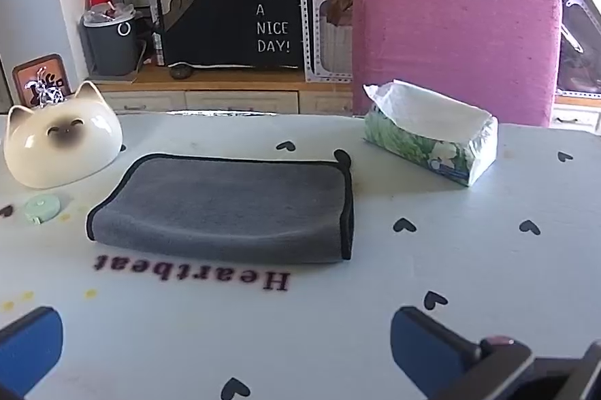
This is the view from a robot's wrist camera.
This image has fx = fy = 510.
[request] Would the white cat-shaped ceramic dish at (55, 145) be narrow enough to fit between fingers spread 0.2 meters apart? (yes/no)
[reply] Yes.
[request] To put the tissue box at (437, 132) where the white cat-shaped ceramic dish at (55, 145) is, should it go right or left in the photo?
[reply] Left.
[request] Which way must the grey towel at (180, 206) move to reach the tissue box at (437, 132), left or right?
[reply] Right.
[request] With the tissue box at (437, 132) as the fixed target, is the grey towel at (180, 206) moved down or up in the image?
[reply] Up.
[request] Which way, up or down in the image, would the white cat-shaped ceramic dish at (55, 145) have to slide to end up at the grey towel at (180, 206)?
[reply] Down.
